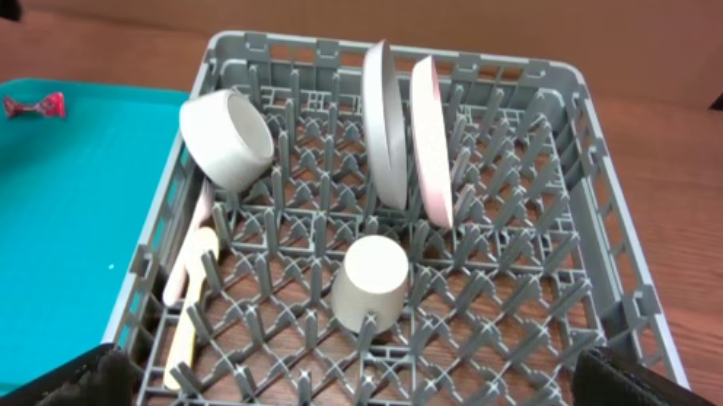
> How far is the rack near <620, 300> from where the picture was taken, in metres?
0.489 metres
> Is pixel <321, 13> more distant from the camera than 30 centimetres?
Yes
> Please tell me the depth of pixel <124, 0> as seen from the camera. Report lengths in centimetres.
73.2 centimetres
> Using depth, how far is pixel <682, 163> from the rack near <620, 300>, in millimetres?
329 millimetres
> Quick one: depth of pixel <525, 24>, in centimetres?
68.7 centimetres
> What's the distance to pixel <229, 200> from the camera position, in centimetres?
55.1 centimetres
